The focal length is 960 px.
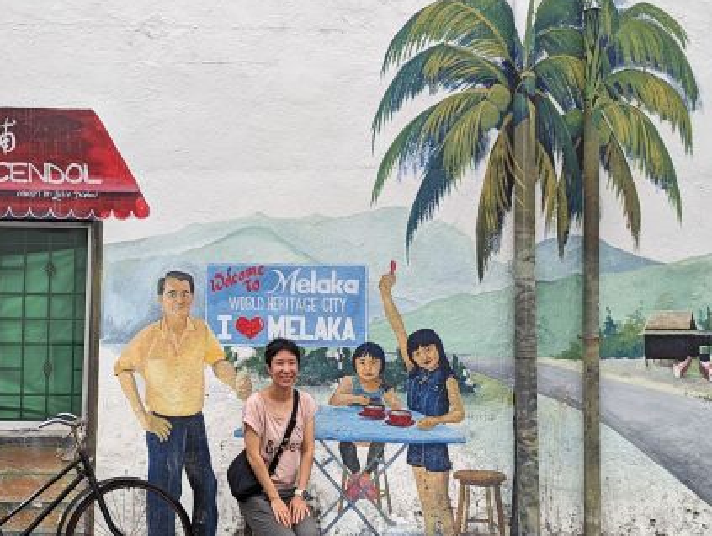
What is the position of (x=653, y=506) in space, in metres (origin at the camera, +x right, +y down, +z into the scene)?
(1.93, 1.56, 6.58)

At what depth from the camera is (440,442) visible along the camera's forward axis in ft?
21.1

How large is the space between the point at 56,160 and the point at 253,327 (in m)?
1.68

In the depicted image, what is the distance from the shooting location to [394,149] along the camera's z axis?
6415 mm

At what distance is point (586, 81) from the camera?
6.58 metres

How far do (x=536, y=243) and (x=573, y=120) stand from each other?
87 centimetres

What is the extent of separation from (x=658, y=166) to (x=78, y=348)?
4.05 m

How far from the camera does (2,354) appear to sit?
6215 mm

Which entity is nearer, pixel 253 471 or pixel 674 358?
pixel 253 471

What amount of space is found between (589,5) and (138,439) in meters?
4.13

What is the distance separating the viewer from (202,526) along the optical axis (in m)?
6.19

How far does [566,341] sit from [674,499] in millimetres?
1244

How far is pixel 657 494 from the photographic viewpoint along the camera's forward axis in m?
6.59

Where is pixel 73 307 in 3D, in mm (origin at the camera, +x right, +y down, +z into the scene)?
(-1880, 265, 6256)

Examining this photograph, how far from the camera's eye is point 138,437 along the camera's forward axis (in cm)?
617

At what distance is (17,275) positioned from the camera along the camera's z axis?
6.21 m

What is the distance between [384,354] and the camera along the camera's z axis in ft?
20.9

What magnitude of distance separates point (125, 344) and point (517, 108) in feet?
9.86

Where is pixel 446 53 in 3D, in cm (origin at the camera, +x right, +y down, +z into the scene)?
(60, -142, 645)
